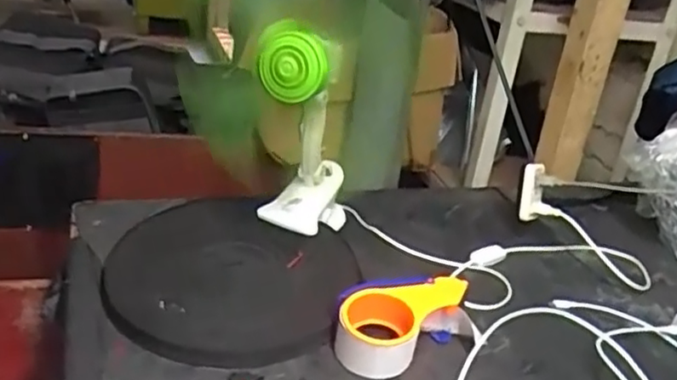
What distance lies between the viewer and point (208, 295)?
70.5cm

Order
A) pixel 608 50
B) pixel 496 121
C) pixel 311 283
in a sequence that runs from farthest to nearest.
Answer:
pixel 496 121
pixel 608 50
pixel 311 283

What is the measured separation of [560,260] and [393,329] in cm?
34.1

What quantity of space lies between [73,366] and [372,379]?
0.29 meters

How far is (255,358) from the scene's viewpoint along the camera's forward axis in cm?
64.1

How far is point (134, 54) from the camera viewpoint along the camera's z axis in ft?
5.40

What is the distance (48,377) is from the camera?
1.02m

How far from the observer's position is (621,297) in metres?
0.84

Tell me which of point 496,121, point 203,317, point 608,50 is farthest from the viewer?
point 496,121

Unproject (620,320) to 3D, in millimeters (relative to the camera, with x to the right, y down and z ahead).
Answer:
(337, 157, 775)

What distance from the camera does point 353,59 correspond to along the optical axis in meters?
1.22

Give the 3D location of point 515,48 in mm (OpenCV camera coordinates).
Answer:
(373, -297, 1381)

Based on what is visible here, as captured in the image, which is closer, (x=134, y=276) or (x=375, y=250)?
(x=134, y=276)

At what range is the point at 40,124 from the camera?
147.0 cm

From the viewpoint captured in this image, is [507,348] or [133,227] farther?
[133,227]

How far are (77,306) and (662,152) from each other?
76.8 cm

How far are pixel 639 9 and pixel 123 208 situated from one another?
3.974 ft

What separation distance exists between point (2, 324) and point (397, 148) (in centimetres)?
80.2

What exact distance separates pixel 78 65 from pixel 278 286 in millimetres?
997

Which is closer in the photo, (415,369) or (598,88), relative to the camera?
(415,369)

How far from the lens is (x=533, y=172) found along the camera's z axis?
2.968 feet

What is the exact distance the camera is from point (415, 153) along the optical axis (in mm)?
1543

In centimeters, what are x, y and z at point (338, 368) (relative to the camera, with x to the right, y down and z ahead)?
(0.0, 17.9, 65.1)
